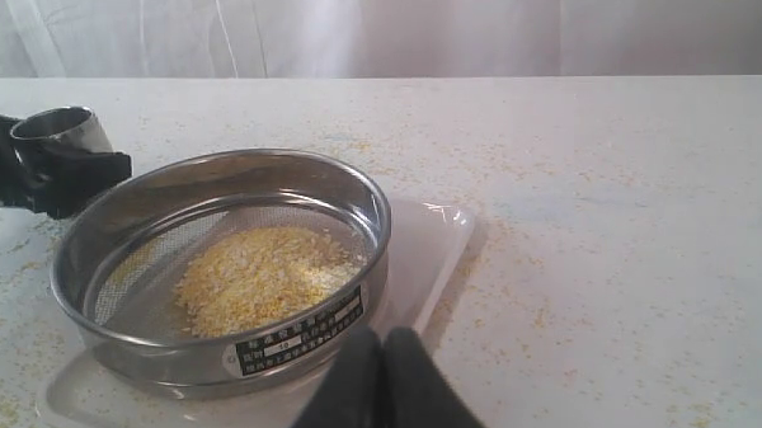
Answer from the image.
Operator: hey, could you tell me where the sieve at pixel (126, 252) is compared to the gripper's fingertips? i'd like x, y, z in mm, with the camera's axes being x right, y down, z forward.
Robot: (-170, -5, 317)
